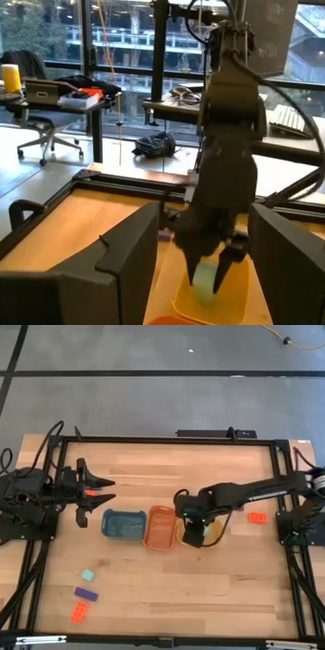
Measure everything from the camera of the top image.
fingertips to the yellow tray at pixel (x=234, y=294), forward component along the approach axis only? The yellow tray at pixel (x=234, y=294) is 266 millimeters ahead.
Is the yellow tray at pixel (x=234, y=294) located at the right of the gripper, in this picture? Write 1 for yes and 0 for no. 1
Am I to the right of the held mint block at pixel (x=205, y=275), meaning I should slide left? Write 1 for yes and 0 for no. 0
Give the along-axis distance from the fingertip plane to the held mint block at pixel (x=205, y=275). Close to 251 millimeters.
